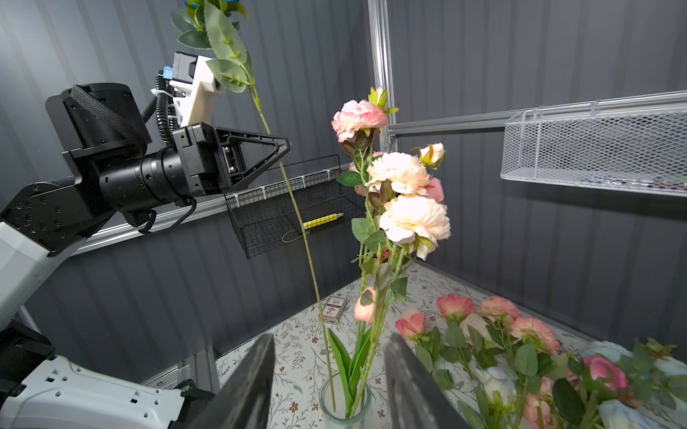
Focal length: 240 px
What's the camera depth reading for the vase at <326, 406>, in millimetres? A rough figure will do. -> 315
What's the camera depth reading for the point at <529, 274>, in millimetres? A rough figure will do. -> 661
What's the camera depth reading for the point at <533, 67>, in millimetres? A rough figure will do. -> 526
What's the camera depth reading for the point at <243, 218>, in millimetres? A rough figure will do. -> 657
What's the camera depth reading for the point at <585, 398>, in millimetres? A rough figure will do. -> 414
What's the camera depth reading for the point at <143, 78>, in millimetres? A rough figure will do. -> 493
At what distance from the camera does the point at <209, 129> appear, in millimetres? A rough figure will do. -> 242
